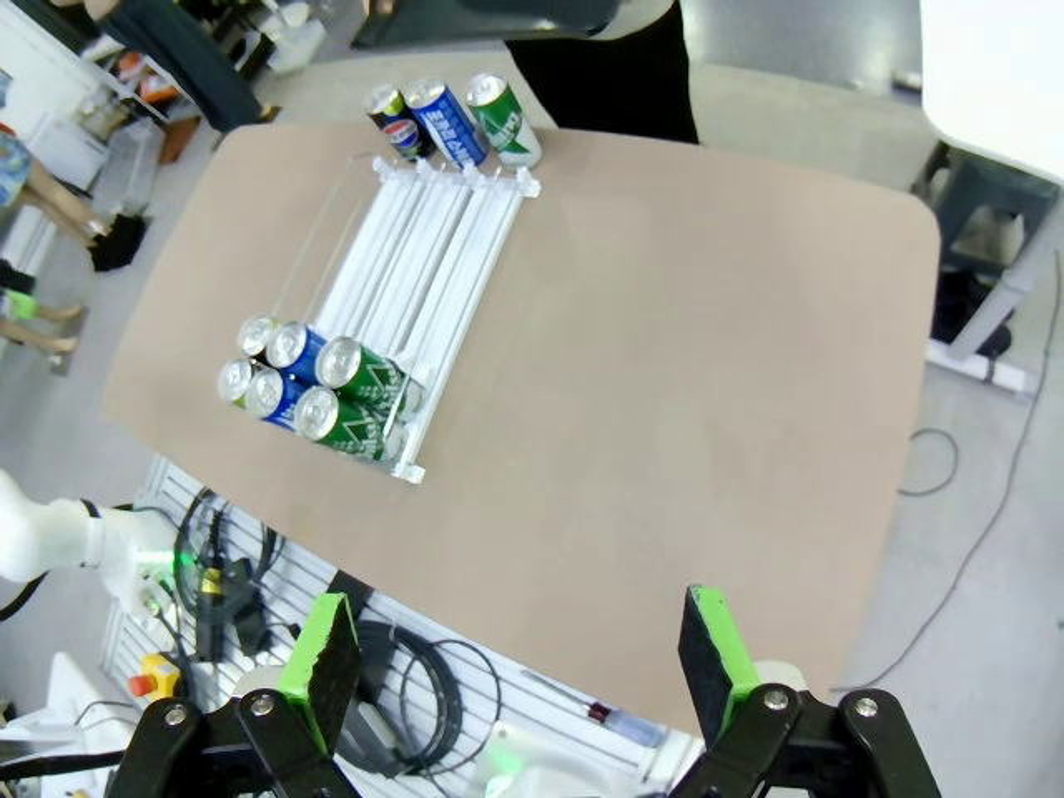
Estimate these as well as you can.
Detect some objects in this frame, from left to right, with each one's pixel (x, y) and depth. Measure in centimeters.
1. red emergency stop button: [138, 685], 77.7 cm
2. blue soda can: [270, 396], 56.1 cm
3. blue soda can: [293, 349], 56.5 cm
4. green soda can: [321, 418], 53.2 cm
5. green soda can: [344, 364], 53.9 cm
6. black soda can: [386, 105], 66.9 cm
7. white can rack: [413, 276], 71.4 cm
8. blue soda can: [431, 100], 62.7 cm
9. green soda can: [491, 100], 59.2 cm
10. screwdriver: [642, 732], 62.3 cm

